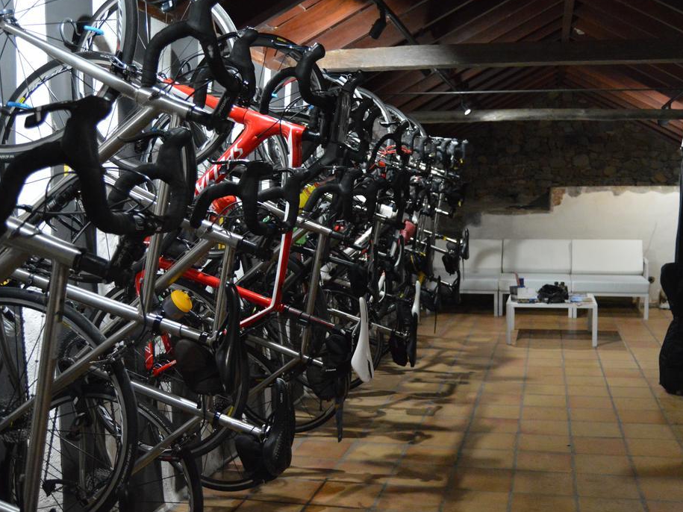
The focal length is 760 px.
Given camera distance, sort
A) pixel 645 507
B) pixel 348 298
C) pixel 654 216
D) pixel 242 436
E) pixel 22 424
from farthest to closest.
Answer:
pixel 654 216
pixel 348 298
pixel 645 507
pixel 242 436
pixel 22 424

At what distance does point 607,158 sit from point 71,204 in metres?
9.17

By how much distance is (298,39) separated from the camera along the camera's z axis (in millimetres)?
4984

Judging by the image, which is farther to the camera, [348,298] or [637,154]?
[637,154]

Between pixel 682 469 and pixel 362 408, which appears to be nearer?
pixel 682 469

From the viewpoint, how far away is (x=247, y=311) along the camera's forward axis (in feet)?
9.98

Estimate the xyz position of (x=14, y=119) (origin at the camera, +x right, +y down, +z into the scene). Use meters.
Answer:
(-1.03, -0.43, 2.47)

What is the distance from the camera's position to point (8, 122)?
2432 mm

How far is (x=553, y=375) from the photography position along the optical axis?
584 cm

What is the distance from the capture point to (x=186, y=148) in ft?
7.15

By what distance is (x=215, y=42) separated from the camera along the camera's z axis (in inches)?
73.9

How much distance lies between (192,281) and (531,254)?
737 centimetres

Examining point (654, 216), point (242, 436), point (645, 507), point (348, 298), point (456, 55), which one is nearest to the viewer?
point (242, 436)

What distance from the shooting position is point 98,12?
8.82ft

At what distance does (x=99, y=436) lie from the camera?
7.57 ft

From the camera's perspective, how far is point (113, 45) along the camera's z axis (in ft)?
9.81

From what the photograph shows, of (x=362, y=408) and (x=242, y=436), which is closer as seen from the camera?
(x=242, y=436)

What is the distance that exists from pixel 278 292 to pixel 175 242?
0.45 metres

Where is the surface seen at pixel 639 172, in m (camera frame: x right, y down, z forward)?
(4.20, -1.19, 10.46)

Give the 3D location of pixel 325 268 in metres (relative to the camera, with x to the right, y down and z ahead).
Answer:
(-0.09, 0.08, 4.70)

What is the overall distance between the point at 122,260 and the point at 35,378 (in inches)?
44.4

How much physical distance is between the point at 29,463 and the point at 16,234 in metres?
0.55

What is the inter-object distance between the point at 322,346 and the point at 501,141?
8.22m
